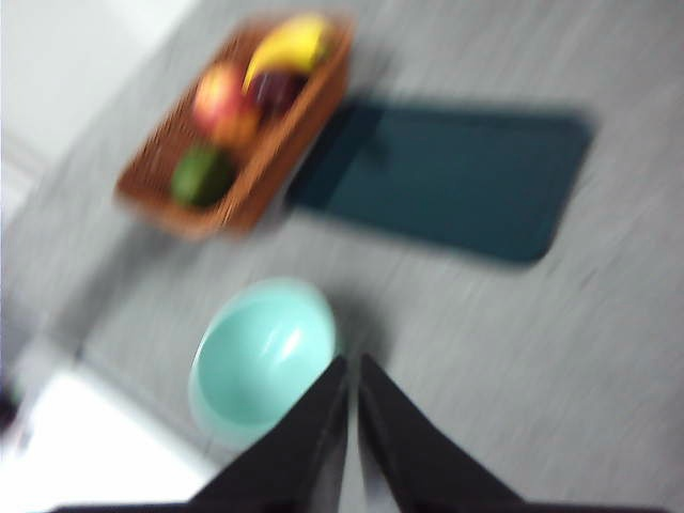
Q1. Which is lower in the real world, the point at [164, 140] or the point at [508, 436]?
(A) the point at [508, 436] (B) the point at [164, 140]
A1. (A)

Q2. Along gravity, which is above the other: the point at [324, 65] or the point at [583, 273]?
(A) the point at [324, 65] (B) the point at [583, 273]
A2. (A)

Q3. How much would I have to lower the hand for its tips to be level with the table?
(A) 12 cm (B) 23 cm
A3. (B)

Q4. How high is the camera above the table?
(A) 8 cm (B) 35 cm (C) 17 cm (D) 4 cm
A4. (B)

